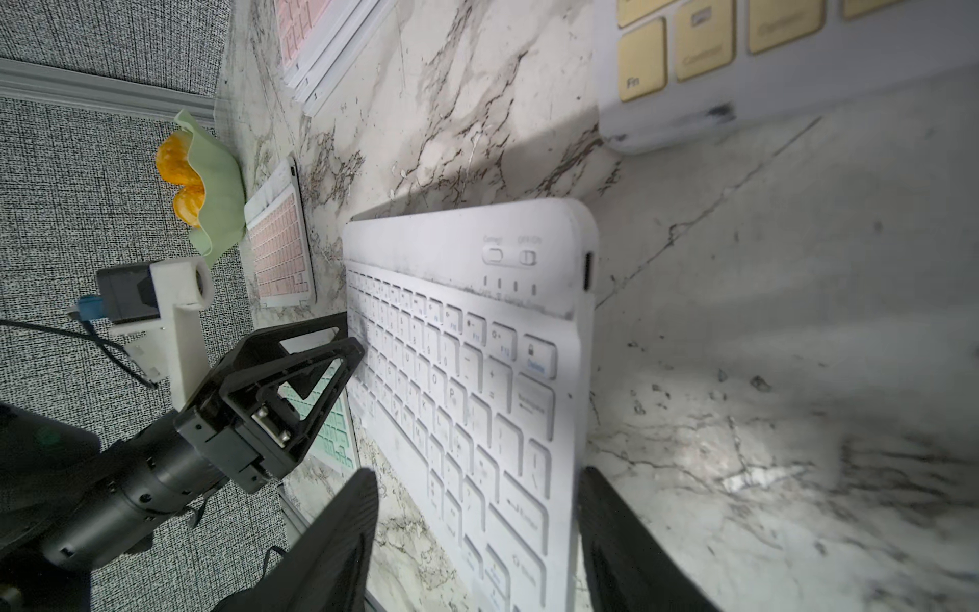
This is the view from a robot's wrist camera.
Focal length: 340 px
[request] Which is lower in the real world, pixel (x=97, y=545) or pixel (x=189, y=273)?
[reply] pixel (x=189, y=273)
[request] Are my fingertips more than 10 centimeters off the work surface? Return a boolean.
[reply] False.
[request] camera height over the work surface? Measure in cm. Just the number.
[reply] 12.2
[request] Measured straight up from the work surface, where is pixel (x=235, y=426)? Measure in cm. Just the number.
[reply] 10.3
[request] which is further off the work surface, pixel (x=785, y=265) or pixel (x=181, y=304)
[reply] pixel (x=181, y=304)
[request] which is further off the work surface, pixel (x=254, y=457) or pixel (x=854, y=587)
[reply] pixel (x=254, y=457)
